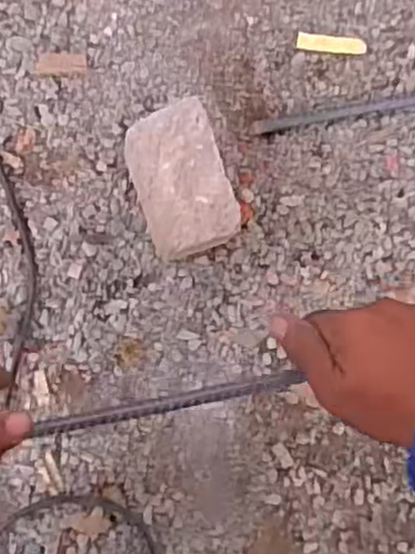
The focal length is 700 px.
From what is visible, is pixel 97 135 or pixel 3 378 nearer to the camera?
pixel 3 378

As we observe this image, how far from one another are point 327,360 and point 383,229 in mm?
200

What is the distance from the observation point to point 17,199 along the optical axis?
0.583 meters

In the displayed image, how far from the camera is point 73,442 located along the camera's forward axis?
22.39 inches

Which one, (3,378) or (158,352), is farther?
(158,352)

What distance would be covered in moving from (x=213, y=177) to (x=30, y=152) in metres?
0.180

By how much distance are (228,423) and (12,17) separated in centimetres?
39.3

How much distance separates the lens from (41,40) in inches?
23.19

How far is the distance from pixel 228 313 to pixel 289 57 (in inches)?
9.13

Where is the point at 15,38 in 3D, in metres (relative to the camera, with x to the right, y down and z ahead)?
(-0.167, -0.207, 0.586)

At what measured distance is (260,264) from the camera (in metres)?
0.587

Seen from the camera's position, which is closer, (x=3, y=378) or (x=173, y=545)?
(x=3, y=378)

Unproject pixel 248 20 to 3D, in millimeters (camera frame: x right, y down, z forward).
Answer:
(37, -228, 608)

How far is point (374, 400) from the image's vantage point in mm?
409

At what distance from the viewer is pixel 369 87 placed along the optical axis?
1.998 feet

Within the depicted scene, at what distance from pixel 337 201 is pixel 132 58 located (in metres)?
0.217

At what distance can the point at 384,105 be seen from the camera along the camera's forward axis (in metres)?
0.607

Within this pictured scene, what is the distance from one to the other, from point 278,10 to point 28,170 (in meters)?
0.262

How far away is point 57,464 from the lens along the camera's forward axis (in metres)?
0.566

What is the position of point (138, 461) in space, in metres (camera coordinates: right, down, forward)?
(-0.056, 0.148, 0.571)

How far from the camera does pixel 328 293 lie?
23.34 inches
